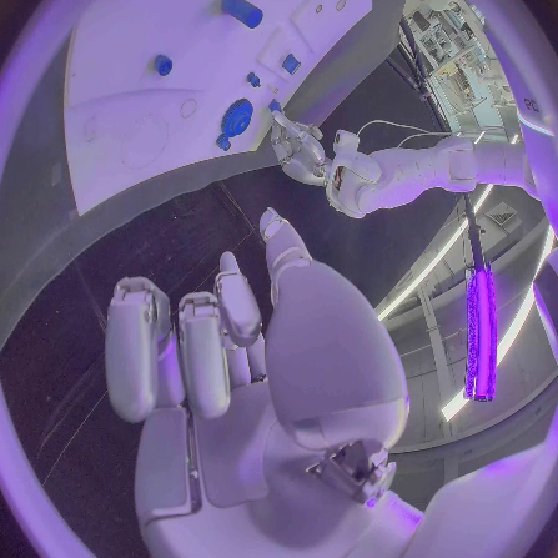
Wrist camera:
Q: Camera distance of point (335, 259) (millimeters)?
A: 1123
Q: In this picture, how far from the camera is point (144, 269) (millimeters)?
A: 590
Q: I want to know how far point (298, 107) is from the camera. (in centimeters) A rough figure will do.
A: 37
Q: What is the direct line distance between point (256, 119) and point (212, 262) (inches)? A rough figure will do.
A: 26
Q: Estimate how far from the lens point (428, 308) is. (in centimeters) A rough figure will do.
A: 198
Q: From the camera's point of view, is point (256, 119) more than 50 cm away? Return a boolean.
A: false
